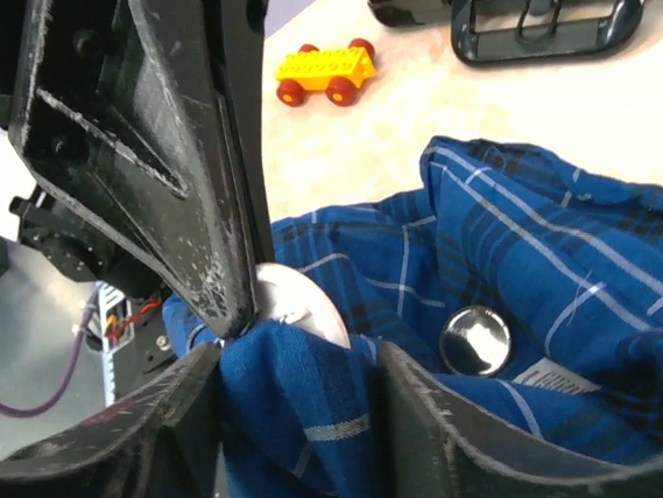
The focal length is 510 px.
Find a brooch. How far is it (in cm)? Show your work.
Location: (475, 342)
Opposite edges: (441, 340), (510, 340)
Size in pixels = 510 - 441 = 69 px
Actual size: about 4.0 cm
Distance from the camera = focal length * actual size / size in pixels = 510 * 4.0 / 69 = 29.6 cm
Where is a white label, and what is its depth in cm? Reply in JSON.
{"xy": [557, 374], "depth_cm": 23.4}
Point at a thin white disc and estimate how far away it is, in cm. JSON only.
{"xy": [302, 306], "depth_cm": 12.4}
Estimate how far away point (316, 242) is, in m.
0.314
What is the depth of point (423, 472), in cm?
8.9
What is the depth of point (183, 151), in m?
0.120
